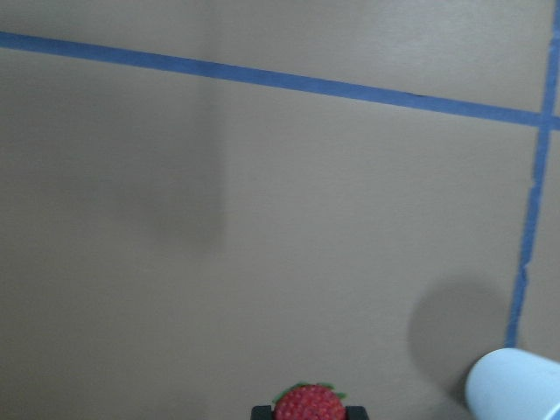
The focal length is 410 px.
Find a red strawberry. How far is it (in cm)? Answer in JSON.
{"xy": [306, 402], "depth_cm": 15.3}
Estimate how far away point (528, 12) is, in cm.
28.3
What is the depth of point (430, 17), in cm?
27.8
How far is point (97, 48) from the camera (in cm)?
26.1
